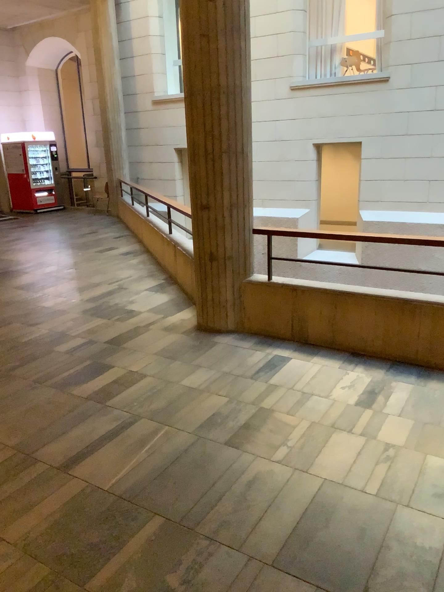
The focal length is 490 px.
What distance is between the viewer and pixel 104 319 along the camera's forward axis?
4754mm

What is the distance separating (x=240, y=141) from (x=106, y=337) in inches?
79.6

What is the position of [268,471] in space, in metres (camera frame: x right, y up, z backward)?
(0.24, -0.92, -2.49)

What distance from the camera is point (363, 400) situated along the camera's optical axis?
10.3 feet

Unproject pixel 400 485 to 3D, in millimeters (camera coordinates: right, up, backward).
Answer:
(858, -940, -2355)

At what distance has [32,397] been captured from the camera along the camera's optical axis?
131 inches

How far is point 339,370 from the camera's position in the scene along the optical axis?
357cm

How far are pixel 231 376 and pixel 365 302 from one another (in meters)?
1.18

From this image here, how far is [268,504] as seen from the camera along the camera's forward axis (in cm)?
227

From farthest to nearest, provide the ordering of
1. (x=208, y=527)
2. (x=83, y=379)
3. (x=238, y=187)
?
1. (x=238, y=187)
2. (x=83, y=379)
3. (x=208, y=527)

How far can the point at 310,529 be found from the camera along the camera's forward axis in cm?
211

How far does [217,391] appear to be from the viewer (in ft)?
11.0

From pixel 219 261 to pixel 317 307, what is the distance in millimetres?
892

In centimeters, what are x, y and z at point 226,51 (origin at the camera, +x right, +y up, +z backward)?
(4, 179, -368)

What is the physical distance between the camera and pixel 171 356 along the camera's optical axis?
3902 mm

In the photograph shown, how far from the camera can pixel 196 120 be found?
3.88 metres

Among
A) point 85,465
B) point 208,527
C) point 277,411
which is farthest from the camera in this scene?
point 277,411

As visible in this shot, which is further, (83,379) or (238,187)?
(238,187)

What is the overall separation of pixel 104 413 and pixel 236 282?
1.65 meters

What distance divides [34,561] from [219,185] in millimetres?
2868

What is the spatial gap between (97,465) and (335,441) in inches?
51.0

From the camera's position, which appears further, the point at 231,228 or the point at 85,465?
the point at 231,228

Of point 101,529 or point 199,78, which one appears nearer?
point 101,529
